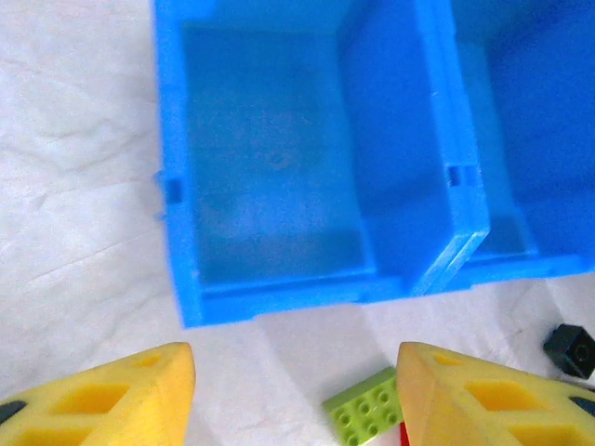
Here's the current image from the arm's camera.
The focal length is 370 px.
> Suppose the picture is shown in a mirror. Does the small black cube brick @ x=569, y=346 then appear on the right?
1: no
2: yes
1: no
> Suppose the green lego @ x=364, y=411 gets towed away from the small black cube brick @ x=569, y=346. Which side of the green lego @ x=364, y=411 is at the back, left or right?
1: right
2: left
1: right
